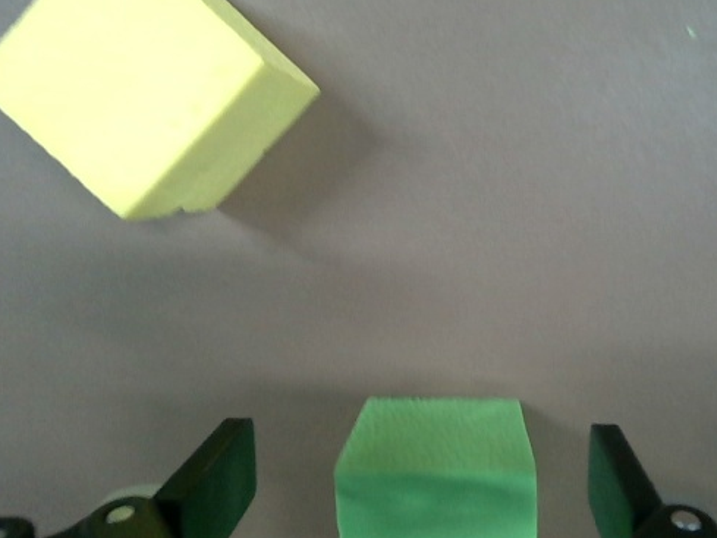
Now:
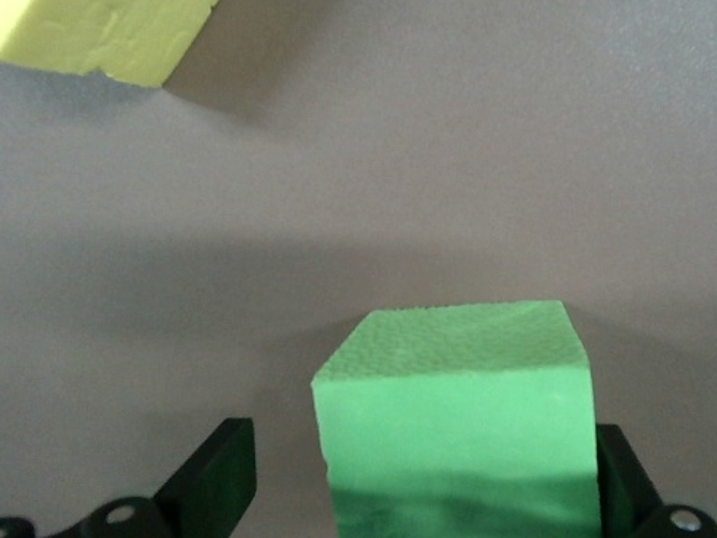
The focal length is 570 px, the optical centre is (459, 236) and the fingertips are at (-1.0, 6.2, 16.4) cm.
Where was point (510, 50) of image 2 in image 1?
[498, 201]
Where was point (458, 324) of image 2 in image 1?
[440, 421]
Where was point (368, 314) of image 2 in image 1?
[367, 400]
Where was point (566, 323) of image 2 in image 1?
[522, 426]
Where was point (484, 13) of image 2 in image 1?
[481, 171]
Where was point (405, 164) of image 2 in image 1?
[405, 282]
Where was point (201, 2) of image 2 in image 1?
[258, 151]
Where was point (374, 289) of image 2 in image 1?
[371, 376]
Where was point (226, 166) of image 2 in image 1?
[261, 272]
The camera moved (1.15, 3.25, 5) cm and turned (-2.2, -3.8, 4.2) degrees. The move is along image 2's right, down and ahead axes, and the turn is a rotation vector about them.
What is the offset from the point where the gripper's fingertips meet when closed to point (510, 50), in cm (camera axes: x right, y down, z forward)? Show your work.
Match in image 1: (498, 201)
Lens distortion: small
Corrected for the turn = (498, 201) rotated by (2.2, 3.8, -4.2) degrees = (533, 174)
Disparity in y = 174 − 50 = 124 px
Pixels from centre = 174 − 236 = -62 px
Depth = (focal length × move down − pixels from centre × move ahead) ÷ disparity = (570 × 3.25 − (-62) × 5) ÷ 124 = (1852.5 − (-310)) ÷ 124 = 2162.5 ÷ 124 = 17.4 cm
Right of the camera = (x − centre x) × depth ÷ focal length = (510 − 459) × 17.4 ÷ 570 = 1.6 cm
Down from the camera = (y − centre y) × depth ÷ focal length = (50 − 236) × 17.4 ÷ 570 = -5.7 cm
Offset = (right, down, depth) − fingertips = (1.6, -5.7, 17.4) − (-1.0, 6.2, 16.4) = (2.6, -11.9, 1.0) cm
Between the fingers? no
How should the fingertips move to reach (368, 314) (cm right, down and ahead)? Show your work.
Match in image 1: (367, 400)
Lens distortion: small
Corrected for the turn = (367, 400) rotated by (2.2, 3.8, -4.2) degrees = (417, 380)
Disparity in y = 380 − 314 = 66 px
Pixels from centre = 380 − 236 = 144 px
Depth = (focal length × move down − pixels from centre × move ahead) ÷ disparity = (570 × 3.25 − 144 × 5) ÷ 66 = (1852.5 − 720) ÷ 66 = 1132.5 ÷ 66 = 17.2 cm
Right of the camera = (x − centre x) × depth ÷ focal length = (368 − 459) × 17.2 ÷ 570 = -2.7 cm
Down from the camera = (y − centre y) × depth ÷ focal length = (314 − 236) × 17.2 ÷ 570 = 2.4 cm
Offset = (right, down, depth) − fingertips = (-2.7, 2.4, 17.2) − (-1.0, 6.2, 16.4) = (-1.7, -3.8, 0.8) cm
Between the fingers? no
